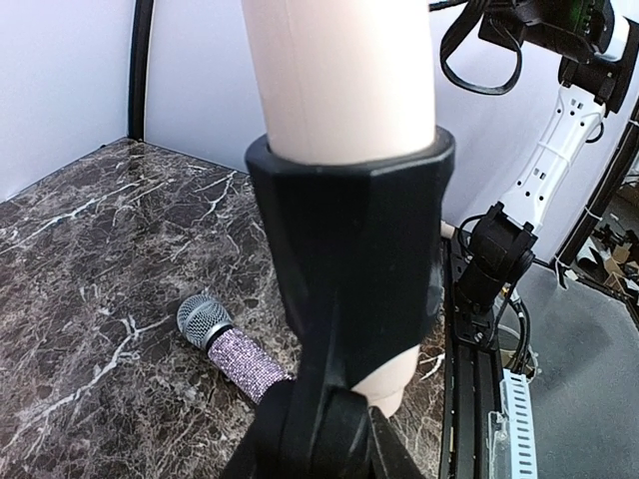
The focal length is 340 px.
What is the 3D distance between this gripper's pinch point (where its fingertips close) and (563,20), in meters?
0.229

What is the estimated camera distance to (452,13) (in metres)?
0.444

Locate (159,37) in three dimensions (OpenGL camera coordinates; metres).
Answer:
(-0.332, 0.445, -0.608)

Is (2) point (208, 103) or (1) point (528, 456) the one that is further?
(2) point (208, 103)

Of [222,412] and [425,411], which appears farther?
[425,411]

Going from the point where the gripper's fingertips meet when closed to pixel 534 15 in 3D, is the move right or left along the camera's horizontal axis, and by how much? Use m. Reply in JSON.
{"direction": "right", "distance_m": 0.108}

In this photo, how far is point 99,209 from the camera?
45.6 cm

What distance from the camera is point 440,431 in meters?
0.294

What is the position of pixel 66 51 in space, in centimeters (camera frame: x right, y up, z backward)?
(-44.6, 34.6, -44.6)

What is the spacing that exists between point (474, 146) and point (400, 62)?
0.606 metres

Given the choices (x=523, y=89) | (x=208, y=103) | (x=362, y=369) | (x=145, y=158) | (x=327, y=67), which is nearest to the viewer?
(x=327, y=67)

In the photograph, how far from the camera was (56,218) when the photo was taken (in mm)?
414

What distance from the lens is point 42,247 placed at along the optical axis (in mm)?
361

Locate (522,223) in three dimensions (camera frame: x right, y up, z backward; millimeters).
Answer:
(256, 22, -361)

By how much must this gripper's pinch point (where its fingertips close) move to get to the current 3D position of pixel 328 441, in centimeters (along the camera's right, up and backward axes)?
(0.1, 1.8, 3.7)

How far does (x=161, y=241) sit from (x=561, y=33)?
18.63 inches

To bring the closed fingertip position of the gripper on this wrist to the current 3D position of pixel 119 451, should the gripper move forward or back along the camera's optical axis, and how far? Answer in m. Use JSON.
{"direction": "forward", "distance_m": 0.123}

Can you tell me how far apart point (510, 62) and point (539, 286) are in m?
0.410

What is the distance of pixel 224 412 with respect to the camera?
273 millimetres

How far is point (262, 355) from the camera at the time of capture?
286mm

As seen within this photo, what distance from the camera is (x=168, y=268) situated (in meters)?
0.397

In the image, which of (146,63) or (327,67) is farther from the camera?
(146,63)

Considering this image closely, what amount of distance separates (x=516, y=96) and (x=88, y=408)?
2.396ft

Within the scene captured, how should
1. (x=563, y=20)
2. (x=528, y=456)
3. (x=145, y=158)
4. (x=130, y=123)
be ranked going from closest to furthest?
1. (x=563, y=20)
2. (x=528, y=456)
3. (x=145, y=158)
4. (x=130, y=123)

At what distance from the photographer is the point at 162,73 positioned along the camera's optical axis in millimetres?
653

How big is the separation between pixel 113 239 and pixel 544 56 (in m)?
0.738

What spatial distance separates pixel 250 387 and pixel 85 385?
0.520 ft
